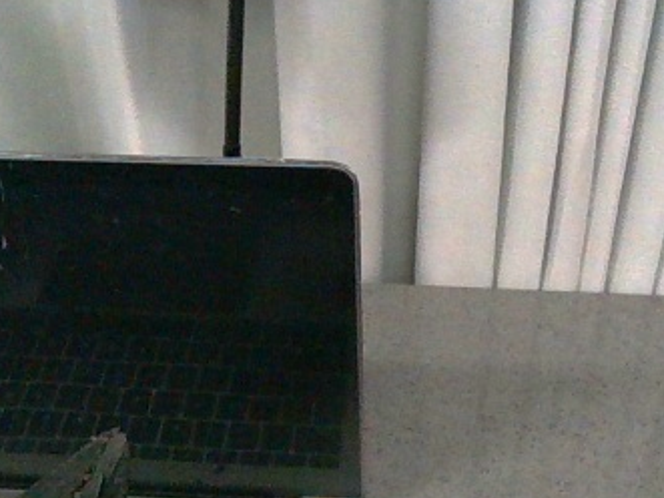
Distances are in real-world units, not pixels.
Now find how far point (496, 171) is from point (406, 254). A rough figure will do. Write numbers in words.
one hundred eighteen millimetres
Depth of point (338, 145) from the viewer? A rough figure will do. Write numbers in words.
five hundred seventy-two millimetres
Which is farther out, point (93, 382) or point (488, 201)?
point (488, 201)
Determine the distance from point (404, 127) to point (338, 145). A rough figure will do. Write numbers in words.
fifty-six millimetres
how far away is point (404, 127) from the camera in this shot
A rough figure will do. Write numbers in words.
five hundred ninety-four millimetres
